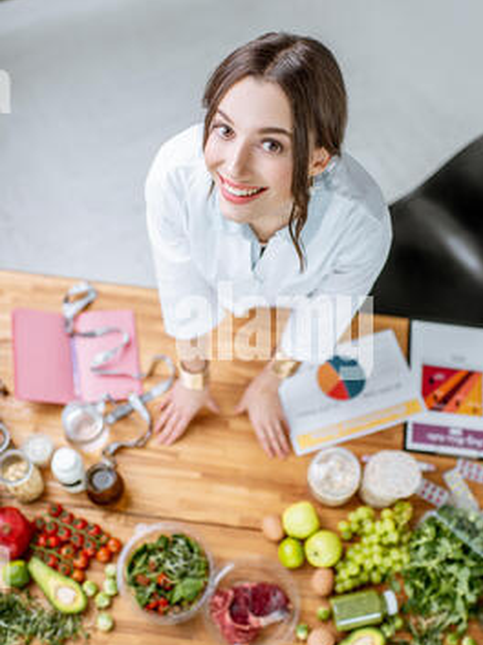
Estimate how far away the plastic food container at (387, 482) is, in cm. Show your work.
Edge pixels: (361, 479), (422, 479)
True size ≈ 12.3 cm
Size in pixels = 422 - 361 = 61 px
Focal length ≈ 700 px
Depth = focal length · true size / size in pixels = 700 · 12.3 / 61 = 141.1 cm
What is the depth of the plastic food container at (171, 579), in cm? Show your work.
Edge pixels: (164, 522), (164, 624)
True size ≈ 19.5 cm
Size in pixels = 624 - 522 = 102 px
Depth = focal length · true size / size in pixels = 700 · 19.5 / 102 = 133.8 cm
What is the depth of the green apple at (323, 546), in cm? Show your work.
Edge pixels: (323, 529), (323, 568)
True size ≈ 7.8 cm
Size in pixels = 568 - 529 = 39 px
Depth = focal length · true size / size in pixels = 700 · 7.8 / 39 = 140.0 cm
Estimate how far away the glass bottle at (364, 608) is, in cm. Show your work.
Edge pixels: (332, 615), (397, 601)
True size ≈ 12.9 cm
Size in pixels = √((397 - 332)² + (615 - 601)²) = 66 px
Depth = focal length · true size / size in pixels = 700 · 12.9 / 66 = 136.8 cm
